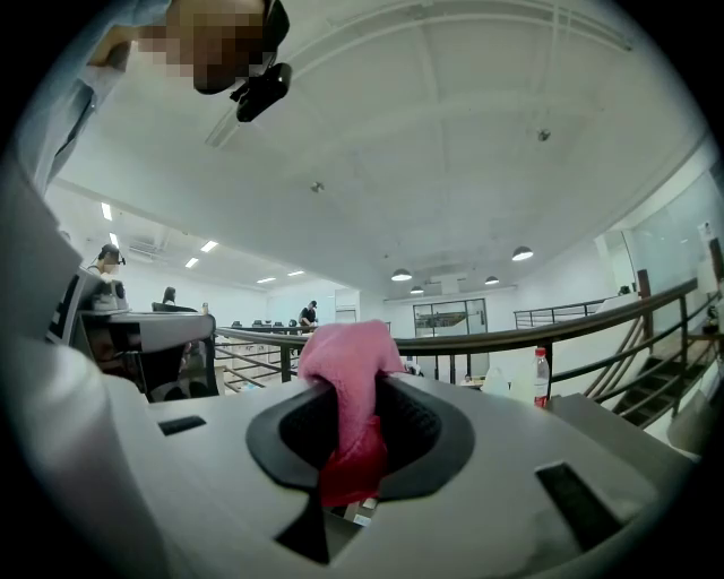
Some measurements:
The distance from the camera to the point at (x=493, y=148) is 1920 millimetres.
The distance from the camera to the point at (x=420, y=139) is 2014 millimetres.
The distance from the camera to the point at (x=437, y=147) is 2118 millimetres.
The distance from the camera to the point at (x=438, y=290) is 7341 millimetres.
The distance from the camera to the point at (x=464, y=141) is 1935 millimetres.
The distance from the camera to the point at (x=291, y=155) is 2162 millimetres.
